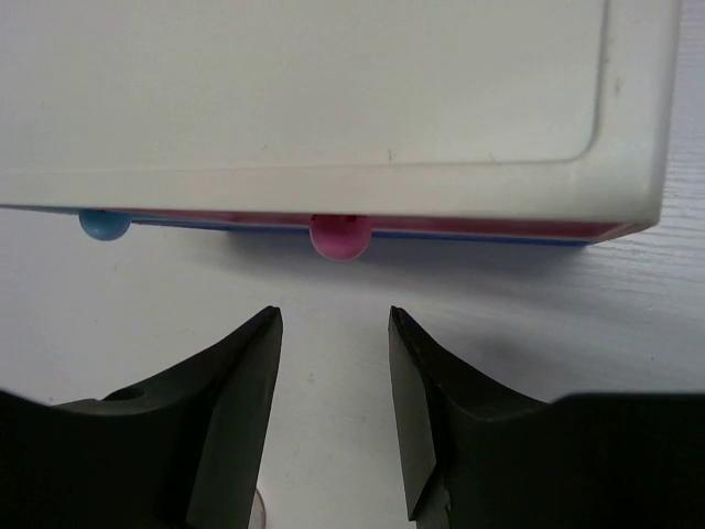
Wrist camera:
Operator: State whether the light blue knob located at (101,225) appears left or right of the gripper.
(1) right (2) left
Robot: 2
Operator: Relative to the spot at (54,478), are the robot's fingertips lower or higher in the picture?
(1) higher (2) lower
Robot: 1
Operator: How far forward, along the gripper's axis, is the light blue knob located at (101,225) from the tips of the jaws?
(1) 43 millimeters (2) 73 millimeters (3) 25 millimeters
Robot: 1
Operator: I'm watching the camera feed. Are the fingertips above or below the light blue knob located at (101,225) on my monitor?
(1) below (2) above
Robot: 1
